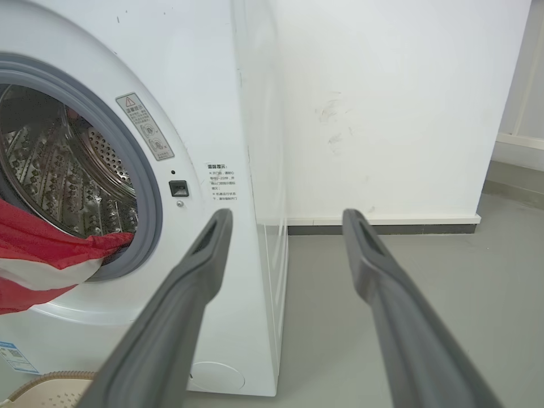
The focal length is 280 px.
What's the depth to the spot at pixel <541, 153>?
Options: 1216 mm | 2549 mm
1216 mm
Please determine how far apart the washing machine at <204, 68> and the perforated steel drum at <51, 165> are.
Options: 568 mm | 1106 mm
568 mm
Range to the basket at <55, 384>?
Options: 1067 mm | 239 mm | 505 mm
505 mm
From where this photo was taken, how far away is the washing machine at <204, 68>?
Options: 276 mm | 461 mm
276 mm
